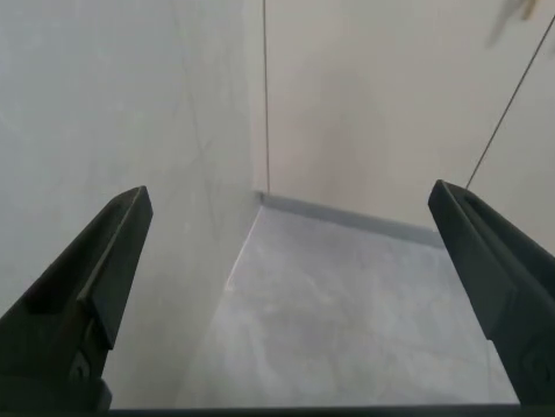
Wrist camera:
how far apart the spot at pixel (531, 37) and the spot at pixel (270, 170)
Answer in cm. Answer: I'd say 48.3 cm.
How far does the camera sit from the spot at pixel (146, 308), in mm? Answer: 499 mm from the camera.
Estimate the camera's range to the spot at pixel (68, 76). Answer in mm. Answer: Estimated at 294 mm.
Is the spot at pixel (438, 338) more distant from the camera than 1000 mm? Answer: no
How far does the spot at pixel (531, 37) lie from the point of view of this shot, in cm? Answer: About 51.5 cm.
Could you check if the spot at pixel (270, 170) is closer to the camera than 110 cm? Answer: yes
